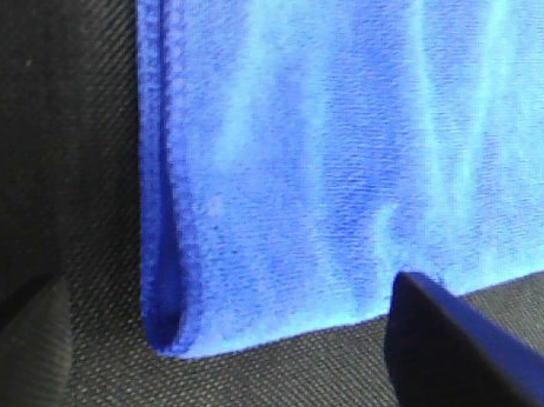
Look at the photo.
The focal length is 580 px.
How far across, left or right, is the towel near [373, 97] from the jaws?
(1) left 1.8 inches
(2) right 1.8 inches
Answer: 2
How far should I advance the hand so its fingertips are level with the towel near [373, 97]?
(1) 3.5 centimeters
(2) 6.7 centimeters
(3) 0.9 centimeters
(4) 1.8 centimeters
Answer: 2
